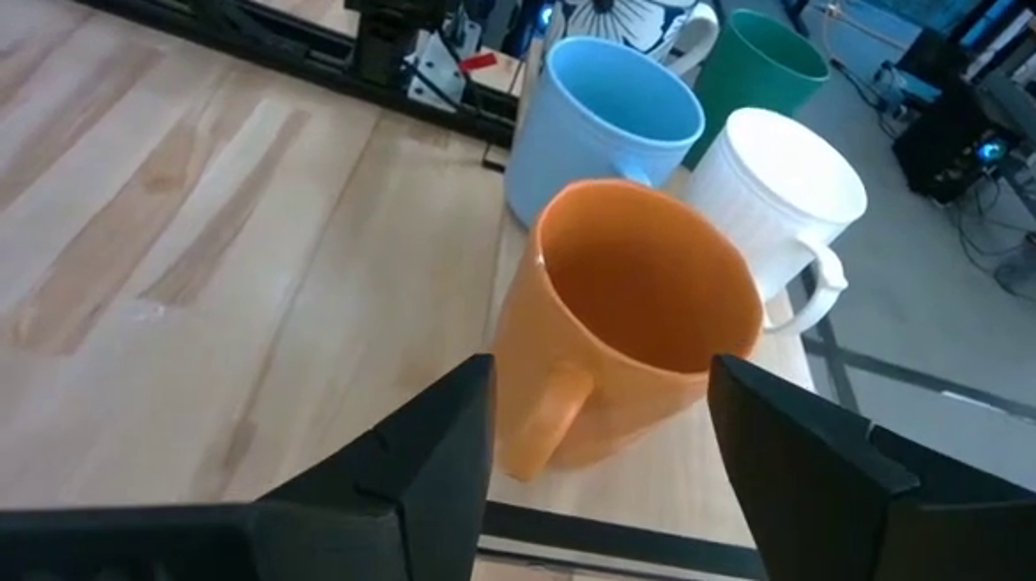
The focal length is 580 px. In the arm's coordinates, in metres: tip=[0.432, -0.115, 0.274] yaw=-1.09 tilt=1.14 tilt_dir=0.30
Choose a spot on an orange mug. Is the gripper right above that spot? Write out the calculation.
Orange mug: pixel (617, 325)
Going straight down, the gripper lands: below the image
Offset right in the image ≈ 0.052 m
Offset up in the image ≈ 0.096 m
Image right, in the arm's axes = (cos(yaw), sin(yaw)) = (cos(-1.09), sin(-1.09)) = (0.462, -0.887)
Image up, in the arm's axes = (-sin(yaw), cos(yaw)) = (0.887, 0.462)
Move = offset right × image right + offset up × image up = 0.052 × (0.462, -0.887) + 0.096 × (0.887, 0.462) = (0.109, -0.002) m
New position = tip + move = (0.432, -0.115) + (0.109, -0.002) = (0.541, -0.117) m
Distance to move = √(0.109² + (-0.002)²) = 0.109 m
Lined up (within 0.02 m)? 0.109 ≥ 0.02, so no
